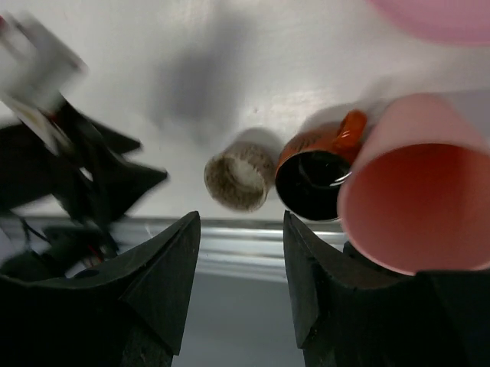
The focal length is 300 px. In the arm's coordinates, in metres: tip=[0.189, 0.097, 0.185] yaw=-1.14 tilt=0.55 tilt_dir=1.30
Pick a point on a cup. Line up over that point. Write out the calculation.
Cup: at (414, 198)
Where the gripper would land: (315, 127)
Gap right in the picture ≈ 0.085 m
Gap up in the picture ≈ -0.031 m
Picture right, in the arm's axes = (cos(yaw), sin(yaw)) = (cos(-1.14), sin(-1.14)) = (0.418, -0.909)
Picture up, in the arm's axes = (-sin(yaw), cos(yaw)) = (0.909, 0.418)
Move = gap right · picture right + gap up · picture up = 0.085 · (0.418, -0.909) + (-0.031) · (0.909, 0.418) = (0.007, -0.090) m
New position = tip + move = (0.189, 0.097) + (0.007, -0.090) = (0.196, 0.007) m
Length of the move = √(0.007² + (-0.090)²) = 0.090 m
Lined up to begin with (within 0.02 m)? 0.090 ≥ 0.02, so no
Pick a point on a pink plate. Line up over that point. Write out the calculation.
Pink plate: at (460, 22)
Where the gripper would land: (315, 127)
Gap right in the picture ≈ 0.085 m
Gap up in the picture ≈ 0.081 m
Picture right, in the arm's axes = (cos(yaw), sin(yaw)) = (cos(-1.14), sin(-1.14)) = (0.418, -0.909)
Picture up, in the arm's axes = (-sin(yaw), cos(yaw)) = (0.909, 0.418)
Move = gap right · picture right + gap up · picture up = 0.085 · (0.418, -0.909) + 0.081 · (0.909, 0.418) = (0.109, -0.043) m
New position = tip + move = (0.189, 0.097) + (0.109, -0.043) = (0.298, 0.054) m
Length of the move = √(0.109² + (-0.043)²) = 0.117 m
Lined up to begin with (within 0.02 m)? 0.117 ≥ 0.02, so no
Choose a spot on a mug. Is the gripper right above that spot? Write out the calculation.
Mug: at (239, 175)
Where the gripper would land: (315, 127)
Gap right in the picture ≈ -0.089 m
Gap up in the picture ≈ -0.080 m
Picture right, in the arm's axes = (cos(yaw), sin(yaw)) = (cos(-1.14), sin(-1.14)) = (0.418, -0.909)
Picture up, in the arm's axes = (-sin(yaw), cos(yaw)) = (0.909, 0.418)
Move = gap right · picture right + gap up · picture up = -0.089 · (0.418, -0.909) + (-0.080) · (0.909, 0.418) = (-0.110, 0.047) m
New position = tip + move = (0.189, 0.097) + (-0.110, 0.047) = (0.079, 0.144) m
Length of the move = √((-0.110)² + 0.047²) = 0.120 m
Lined up (within 0.02 m)? 0.120 ≥ 0.02, so no
